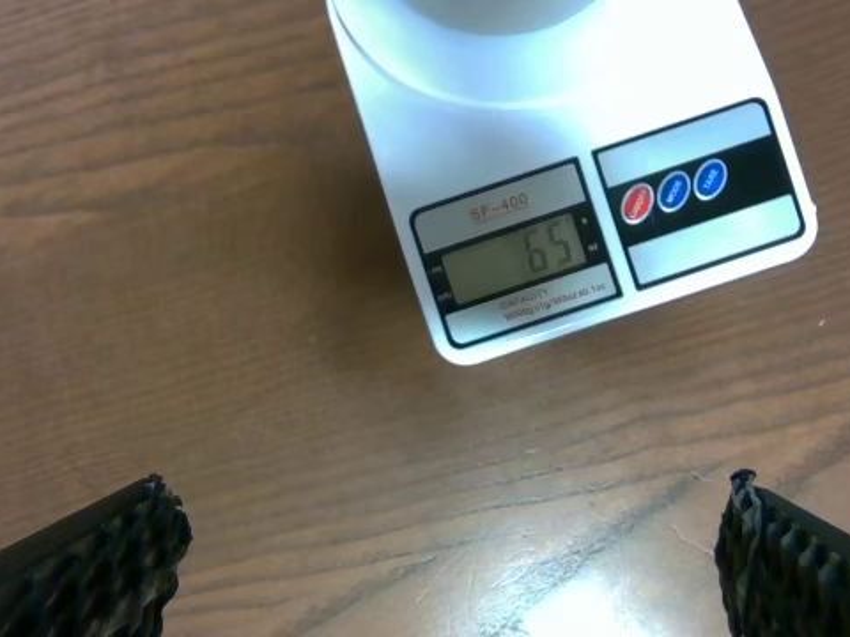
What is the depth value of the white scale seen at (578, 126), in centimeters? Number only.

21.6

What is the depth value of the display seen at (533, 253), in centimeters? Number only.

21.7

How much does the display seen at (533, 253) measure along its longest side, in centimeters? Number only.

5.1

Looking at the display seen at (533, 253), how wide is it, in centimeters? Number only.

1.9

